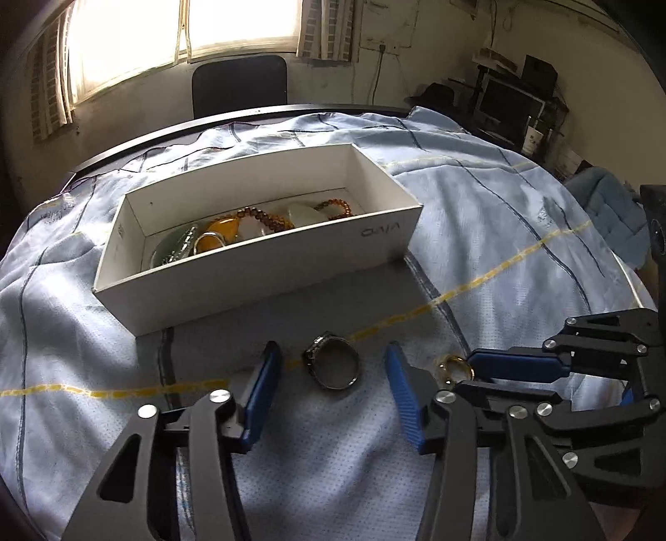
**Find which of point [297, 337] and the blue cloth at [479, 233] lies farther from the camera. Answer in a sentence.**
The blue cloth at [479, 233] sits farther back.

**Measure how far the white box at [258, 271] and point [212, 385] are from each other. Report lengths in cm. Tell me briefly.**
About 6.2 cm, straight-line.

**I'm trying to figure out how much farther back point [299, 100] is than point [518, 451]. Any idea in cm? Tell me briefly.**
98.2 cm farther.

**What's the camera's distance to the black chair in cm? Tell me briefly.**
Somewhere near 80.3 cm.

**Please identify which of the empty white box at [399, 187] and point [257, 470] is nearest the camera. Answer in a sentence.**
I can't tell, because I don't see any empty white box.

